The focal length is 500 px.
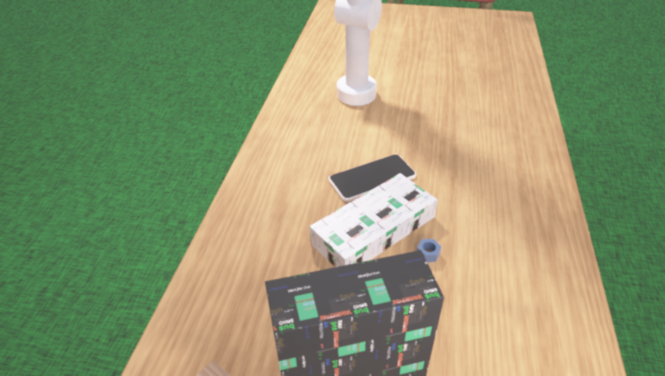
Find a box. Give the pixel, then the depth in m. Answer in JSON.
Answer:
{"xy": [372, 222], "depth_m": 0.760}

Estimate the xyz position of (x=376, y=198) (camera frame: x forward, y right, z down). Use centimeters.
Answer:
(79.9, 7.0, 1.7)

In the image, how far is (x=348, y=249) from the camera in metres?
0.720

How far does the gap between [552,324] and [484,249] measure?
0.483 feet

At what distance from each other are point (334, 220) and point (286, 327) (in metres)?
0.341

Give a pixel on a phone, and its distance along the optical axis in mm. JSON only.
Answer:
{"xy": [368, 176], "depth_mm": 889}

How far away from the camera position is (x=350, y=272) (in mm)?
477

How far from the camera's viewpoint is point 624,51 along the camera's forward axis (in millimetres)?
2505

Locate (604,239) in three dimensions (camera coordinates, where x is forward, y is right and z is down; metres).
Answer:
(1.583, 0.867, 0.164)

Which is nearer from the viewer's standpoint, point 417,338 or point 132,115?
point 417,338

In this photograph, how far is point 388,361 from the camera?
20.14 inches

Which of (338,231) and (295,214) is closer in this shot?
(338,231)

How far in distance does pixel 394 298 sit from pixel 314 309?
7.4cm

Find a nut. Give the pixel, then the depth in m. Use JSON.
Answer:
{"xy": [430, 246], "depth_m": 0.767}

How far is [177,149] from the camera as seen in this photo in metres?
1.966

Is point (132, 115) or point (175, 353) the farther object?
point (132, 115)

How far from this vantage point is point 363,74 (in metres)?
1.041

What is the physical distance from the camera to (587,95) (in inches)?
87.00

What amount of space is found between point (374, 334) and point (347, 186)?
0.427 m

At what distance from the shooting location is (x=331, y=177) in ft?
2.916
